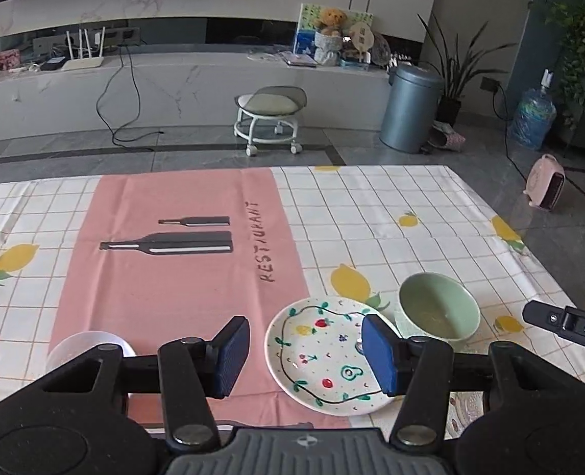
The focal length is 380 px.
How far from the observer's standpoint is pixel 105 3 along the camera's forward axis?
1.42m

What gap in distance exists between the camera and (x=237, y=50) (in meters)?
1.75

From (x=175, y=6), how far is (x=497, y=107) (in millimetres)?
2156

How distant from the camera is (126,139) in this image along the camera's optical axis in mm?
1547

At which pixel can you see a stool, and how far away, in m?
(271, 117), 1.487 m

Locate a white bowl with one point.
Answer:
(88, 347)

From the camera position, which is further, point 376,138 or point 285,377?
point 376,138

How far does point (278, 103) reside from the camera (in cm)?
144.3

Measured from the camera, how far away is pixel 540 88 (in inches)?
82.42

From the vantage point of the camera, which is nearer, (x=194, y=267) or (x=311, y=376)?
(x=311, y=376)

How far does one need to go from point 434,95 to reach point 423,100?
62mm

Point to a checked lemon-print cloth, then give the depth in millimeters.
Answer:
(407,209), 613 millimeters

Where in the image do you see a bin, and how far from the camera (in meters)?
[409, 107], 1.659 meters

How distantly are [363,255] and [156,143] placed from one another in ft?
4.34

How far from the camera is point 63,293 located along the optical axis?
38.6 centimetres

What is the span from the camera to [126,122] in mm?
1602

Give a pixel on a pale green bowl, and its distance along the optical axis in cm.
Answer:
(438, 306), 41.9 cm

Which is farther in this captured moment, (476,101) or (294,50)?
(476,101)

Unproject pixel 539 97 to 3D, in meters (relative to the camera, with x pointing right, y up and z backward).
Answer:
(1.671, 0.954, -2.067)

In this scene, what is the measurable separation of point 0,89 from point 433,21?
7.572ft

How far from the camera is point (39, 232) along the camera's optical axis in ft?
1.48

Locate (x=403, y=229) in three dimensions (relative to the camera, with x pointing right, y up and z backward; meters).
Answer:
(0.169, 0.012, -0.565)
